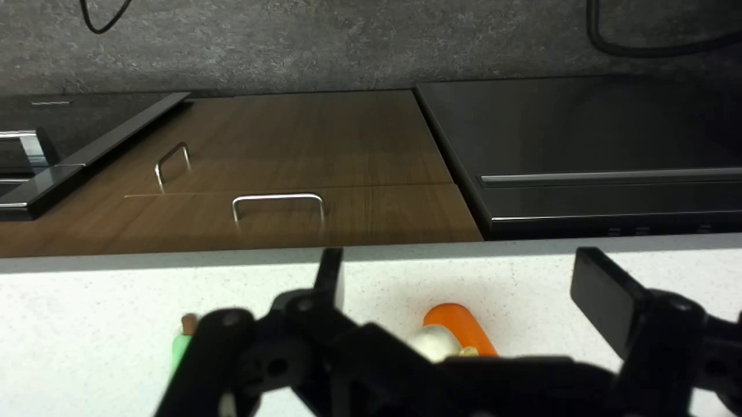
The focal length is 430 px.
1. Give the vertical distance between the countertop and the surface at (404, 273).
0.0 inches
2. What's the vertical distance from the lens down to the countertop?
12.9 inches
